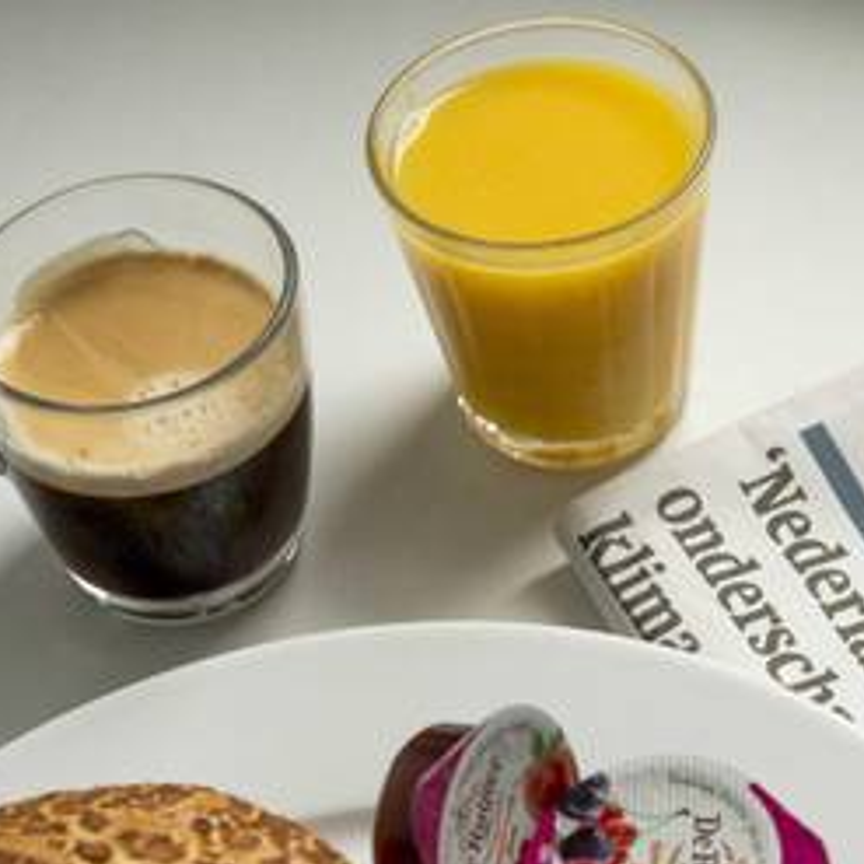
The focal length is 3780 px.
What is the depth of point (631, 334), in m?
0.740
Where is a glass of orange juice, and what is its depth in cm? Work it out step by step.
Location: (554, 229)
Endpoints: (522, 22), (585, 466)
Apparent size = sqrt((585 - 522)^2 + (466 - 22)^2) = 448 px
True size: about 8.9 cm
Distance from the camera = focal length * true size / apparent size = 3780 * 8.9 / 448 = 75.1 cm
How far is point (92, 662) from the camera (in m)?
0.734
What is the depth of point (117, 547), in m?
0.711
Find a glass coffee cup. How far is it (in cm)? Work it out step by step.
Location: (124, 393)
Endpoints: (1, 225), (264, 589)
Apparent size = sqrt((264 - 1)^2 + (589 - 225)^2) = 449 px
True size: about 8.5 cm
Distance from the camera = focal length * true size / apparent size = 3780 * 8.5 / 449 = 71.6 cm
